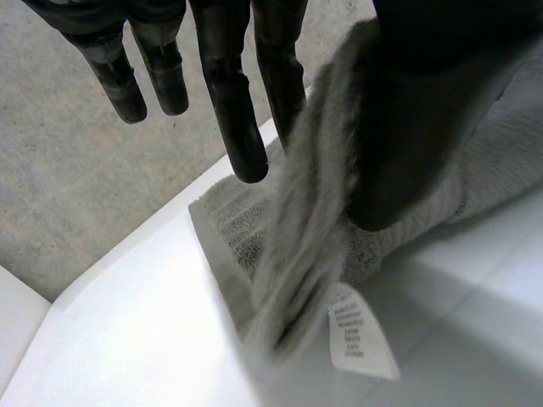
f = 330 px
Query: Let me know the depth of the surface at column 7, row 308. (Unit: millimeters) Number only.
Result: 464
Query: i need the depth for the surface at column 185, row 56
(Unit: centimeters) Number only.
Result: 56.8
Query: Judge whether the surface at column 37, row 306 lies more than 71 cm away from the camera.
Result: no
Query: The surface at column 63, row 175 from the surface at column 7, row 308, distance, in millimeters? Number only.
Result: 211
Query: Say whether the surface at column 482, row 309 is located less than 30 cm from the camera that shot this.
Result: yes
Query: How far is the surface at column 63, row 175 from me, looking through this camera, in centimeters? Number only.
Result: 53.9
